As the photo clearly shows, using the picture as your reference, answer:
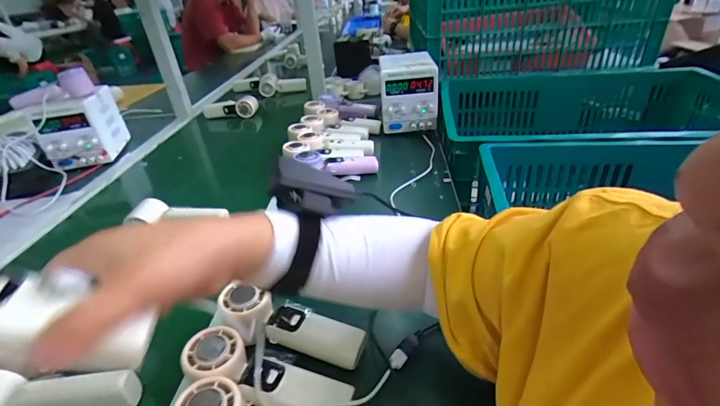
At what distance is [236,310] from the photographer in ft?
1.305

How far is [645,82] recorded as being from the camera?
0.980 meters

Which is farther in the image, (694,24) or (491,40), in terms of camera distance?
(694,24)

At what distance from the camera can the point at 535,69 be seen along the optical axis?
1080 mm

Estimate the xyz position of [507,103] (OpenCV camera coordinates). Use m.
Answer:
(0.413, -0.277, 1.042)

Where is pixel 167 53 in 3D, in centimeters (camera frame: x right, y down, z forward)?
(-56.4, -43.8, 109.0)

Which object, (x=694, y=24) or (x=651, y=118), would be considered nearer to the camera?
(x=651, y=118)

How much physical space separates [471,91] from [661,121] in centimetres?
52.0

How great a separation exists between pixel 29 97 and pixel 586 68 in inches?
54.89

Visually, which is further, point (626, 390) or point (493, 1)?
point (493, 1)

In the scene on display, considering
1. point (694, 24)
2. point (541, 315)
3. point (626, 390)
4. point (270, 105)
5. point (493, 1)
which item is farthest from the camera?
point (694, 24)

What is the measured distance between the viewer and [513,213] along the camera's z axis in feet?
0.959

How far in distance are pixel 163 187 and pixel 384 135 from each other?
0.868m

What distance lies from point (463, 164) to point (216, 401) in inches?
23.09

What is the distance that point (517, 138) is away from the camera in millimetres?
679

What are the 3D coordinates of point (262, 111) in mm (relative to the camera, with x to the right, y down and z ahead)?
(-350, -328, 1334)

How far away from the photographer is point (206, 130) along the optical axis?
1200mm

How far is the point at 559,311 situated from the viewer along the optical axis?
0.212 m

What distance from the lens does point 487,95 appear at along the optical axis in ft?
3.490

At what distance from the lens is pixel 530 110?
41.57 inches

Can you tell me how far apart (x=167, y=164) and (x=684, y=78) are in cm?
153.5

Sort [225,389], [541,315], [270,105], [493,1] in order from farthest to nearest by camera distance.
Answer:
[270,105] → [493,1] → [225,389] → [541,315]

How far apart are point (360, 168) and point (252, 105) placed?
55.8cm
